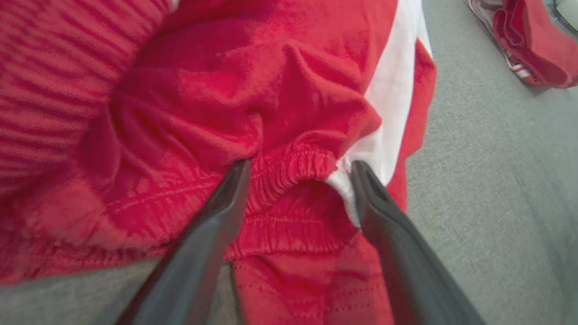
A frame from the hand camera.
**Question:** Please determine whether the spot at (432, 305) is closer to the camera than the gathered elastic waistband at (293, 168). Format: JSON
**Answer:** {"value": true}

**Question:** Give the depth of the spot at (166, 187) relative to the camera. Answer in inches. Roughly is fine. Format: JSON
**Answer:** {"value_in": 4}

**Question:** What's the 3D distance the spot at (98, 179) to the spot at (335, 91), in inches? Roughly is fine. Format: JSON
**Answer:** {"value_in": 3}

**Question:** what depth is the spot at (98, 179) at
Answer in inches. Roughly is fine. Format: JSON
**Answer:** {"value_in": 3}

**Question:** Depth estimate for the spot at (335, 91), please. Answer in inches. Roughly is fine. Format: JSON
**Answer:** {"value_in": 4}

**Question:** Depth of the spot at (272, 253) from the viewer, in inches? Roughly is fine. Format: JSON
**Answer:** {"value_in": 4}

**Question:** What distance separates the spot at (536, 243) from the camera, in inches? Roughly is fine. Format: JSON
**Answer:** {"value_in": 7}

